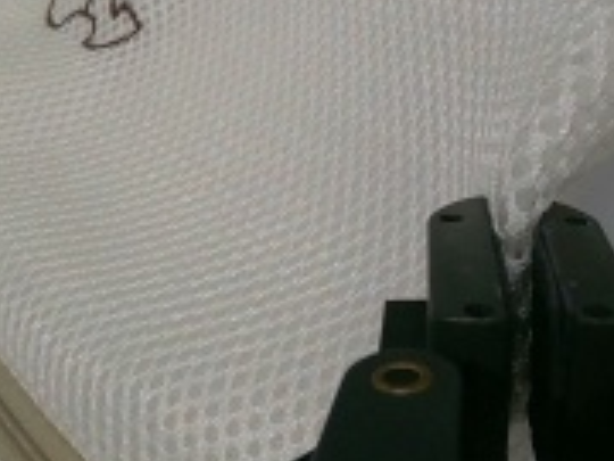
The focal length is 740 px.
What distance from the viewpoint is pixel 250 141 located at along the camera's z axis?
0.584 feet

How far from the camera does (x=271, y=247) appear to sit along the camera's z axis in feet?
0.530

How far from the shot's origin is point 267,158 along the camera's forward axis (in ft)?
0.571

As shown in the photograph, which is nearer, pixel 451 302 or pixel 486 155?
pixel 451 302

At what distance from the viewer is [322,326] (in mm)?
137

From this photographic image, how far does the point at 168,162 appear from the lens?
187 millimetres

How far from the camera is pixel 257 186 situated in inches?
6.77

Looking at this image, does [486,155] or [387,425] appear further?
[486,155]

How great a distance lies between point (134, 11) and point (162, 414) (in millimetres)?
117

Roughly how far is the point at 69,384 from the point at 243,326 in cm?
3.8

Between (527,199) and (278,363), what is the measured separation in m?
0.055

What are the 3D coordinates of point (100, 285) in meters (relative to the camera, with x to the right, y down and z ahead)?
(-0.044, 0.012, 0.175)

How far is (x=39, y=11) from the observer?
0.230 metres

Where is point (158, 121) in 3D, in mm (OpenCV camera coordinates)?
(-35, -27, 194)

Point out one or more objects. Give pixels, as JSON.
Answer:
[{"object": "mesh bag", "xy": [284, 83]}]

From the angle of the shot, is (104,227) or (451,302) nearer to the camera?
(451,302)

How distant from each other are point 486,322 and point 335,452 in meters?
0.023

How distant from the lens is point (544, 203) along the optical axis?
10.5cm
